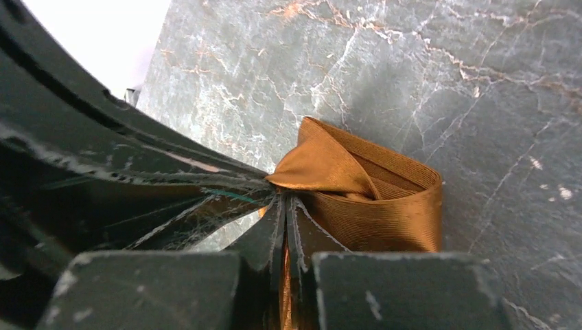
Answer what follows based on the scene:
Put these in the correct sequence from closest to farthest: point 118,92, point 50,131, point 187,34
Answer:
1. point 50,131
2. point 187,34
3. point 118,92

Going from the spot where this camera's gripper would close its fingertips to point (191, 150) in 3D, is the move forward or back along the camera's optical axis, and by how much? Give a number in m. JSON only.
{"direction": "back", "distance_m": 0.035}

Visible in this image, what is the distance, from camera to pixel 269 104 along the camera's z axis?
19.9cm

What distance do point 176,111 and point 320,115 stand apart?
0.766 feet

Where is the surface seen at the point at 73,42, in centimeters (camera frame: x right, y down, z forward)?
(-33.8, -19.2, 46.0)

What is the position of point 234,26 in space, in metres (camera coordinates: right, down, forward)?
(-0.046, -0.117, 0.247)

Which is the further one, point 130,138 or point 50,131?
point 130,138

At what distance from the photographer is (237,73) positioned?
23.6 centimetres

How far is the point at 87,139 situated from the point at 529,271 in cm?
13.1

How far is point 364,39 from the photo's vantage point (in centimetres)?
14.2

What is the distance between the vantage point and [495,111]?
0.098m

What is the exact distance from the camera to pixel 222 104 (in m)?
0.252

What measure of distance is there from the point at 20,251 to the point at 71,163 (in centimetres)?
2.8

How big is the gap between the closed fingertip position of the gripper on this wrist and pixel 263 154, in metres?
0.057

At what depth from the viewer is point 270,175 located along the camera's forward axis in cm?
14.1

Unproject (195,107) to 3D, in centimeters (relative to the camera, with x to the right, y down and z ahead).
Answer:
(-9.4, -5.8, 29.6)

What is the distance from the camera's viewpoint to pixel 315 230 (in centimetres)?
9.6

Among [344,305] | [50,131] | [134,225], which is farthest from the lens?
[134,225]

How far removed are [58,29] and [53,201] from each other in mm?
501

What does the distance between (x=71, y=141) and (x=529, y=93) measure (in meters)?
0.130

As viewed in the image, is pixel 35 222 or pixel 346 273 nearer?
pixel 346 273

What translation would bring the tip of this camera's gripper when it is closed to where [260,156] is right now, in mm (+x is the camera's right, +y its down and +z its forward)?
(-18, -23, 52)

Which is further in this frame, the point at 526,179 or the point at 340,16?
the point at 340,16

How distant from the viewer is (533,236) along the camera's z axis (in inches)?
3.46

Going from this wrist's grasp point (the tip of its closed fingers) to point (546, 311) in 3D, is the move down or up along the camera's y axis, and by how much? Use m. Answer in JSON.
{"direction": "down", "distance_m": 0.025}

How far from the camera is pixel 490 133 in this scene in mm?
99

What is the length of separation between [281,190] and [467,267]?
0.111m
